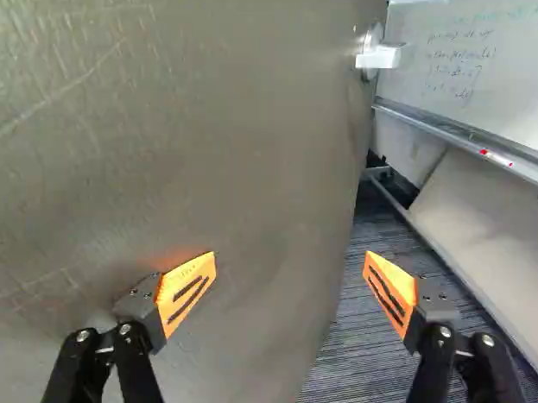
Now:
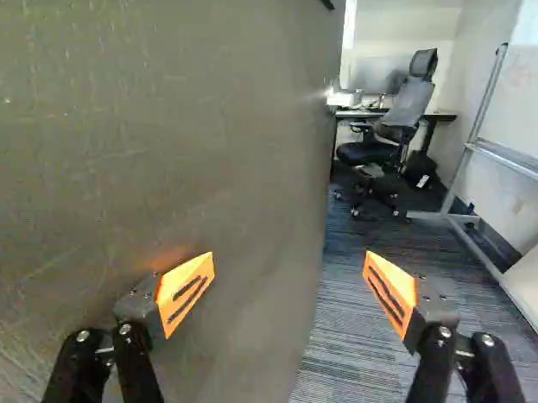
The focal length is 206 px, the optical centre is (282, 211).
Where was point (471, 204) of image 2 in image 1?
[383, 157]
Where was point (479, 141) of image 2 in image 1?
[378, 101]
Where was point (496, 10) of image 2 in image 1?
out of view
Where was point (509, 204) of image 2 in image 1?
[408, 151]
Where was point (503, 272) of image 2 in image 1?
[407, 208]
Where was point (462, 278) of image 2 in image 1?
[379, 220]
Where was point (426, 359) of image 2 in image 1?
on the gripper
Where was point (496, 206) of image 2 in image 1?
[400, 155]
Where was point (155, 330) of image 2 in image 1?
on the gripper
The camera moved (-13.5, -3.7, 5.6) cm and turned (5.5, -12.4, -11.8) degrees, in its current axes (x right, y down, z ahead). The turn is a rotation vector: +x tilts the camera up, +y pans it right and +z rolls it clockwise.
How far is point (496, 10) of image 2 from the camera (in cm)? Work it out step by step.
Match in image 1: out of view, so can't triangulate
Depth by eye ≈ 155.1 cm
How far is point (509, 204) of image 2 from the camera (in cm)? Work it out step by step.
Match in image 1: (408, 151)
Lens distortion: too large to triangulate
Depth by eye ≈ 137.8 cm
